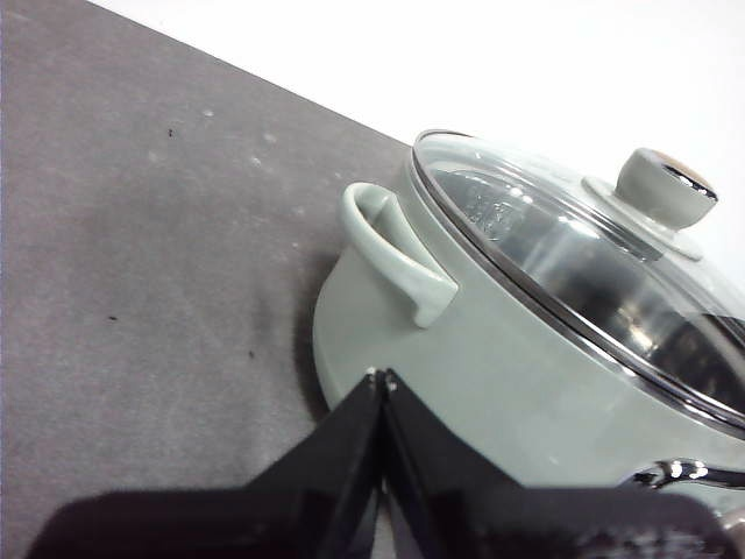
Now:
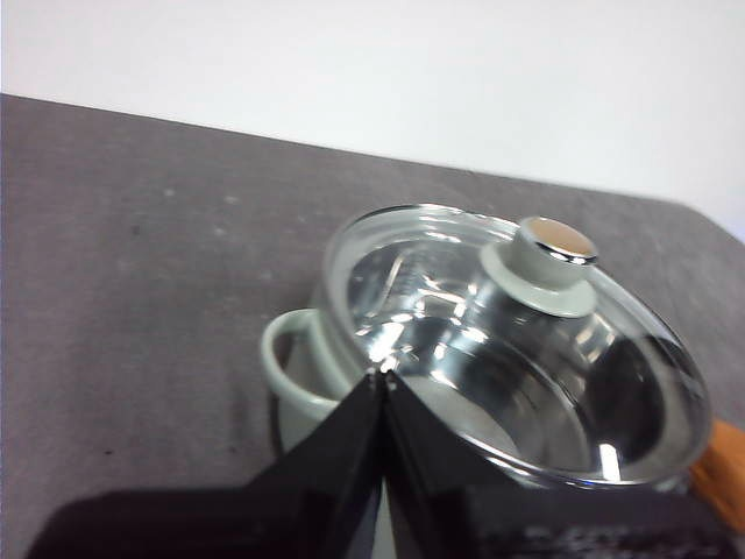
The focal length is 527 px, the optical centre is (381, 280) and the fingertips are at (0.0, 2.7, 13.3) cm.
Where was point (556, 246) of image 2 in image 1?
[682, 171]
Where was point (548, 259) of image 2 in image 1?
[672, 181]
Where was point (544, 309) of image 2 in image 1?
[654, 238]
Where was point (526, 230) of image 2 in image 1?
[647, 152]
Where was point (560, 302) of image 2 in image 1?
[671, 236]
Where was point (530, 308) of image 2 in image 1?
[635, 237]
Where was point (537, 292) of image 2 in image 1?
[646, 222]
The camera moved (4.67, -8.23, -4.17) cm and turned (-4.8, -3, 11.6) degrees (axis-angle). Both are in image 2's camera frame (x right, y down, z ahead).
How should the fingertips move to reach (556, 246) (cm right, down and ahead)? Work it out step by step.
In image 1: (682, 171)
Lens distortion: small
Corrected for the turn = (682, 171) rotated by (4.8, 3, -11.6) degrees = (694, 55)
Parallax in y = 55 − 246 = -191 px
Pixels from centre = 55 − 280 = -225 px
Depth = (focal length × move down − pixels from centre × move ahead) / parallax = (527 × (-8.23) − (-225) × (-4.17)) / (-191) = (-4337.21 − 938.25) / (-191) = -5275.46 / (-191) = 27.6 cm
Right of the camera = (x − centre x) × depth / focal length = (556 − 381) × 27.6 / 527 = 9.2 cm
Down from the camera = (y − centre y) × depth / focal length = (246 − 280) × 27.6 / 527 = -1.8 cm
Offset = (right, down, depth) − fingertips = (9.2, -1.8, 27.6) − (0.0, 2.7, 13.3) = (9.2, -4.5, 14.3) cm
Between the fingers? no
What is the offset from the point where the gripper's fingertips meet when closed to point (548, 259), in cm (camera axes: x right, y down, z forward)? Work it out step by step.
In image 1: (672, 181)
Lens distortion: small
Corrected for the turn = (672, 181) rotated by (4.8, 3, -11.6) degrees = (685, 68)
Parallax in y = 68 − 259 = -191 px
Pixels from centre = 68 − 280 = -212 px
Depth = (focal length × move down − pixels from centre × move ahead) / parallax = (527 × (-8.23) − (-212) × (-4.17)) / (-191) = (-4337.21 − 884.04) / (-191) = -5221.25 / (-191) = 27.3 cm
Right of the camera = (x − centre x) × depth / focal length = (548 − 381) × 27.3 / 527 = 8.7 cm
Down from the camera = (y − centre y) × depth / focal length = (259 − 280) × 27.3 / 527 = -1.1 cm
Offset = (right, down, depth) − fingertips = (8.7, -1.1, 27.3) − (0.0, 2.7, 13.3) = (8.7, -3.8, 14.0) cm
Between the fingers? no
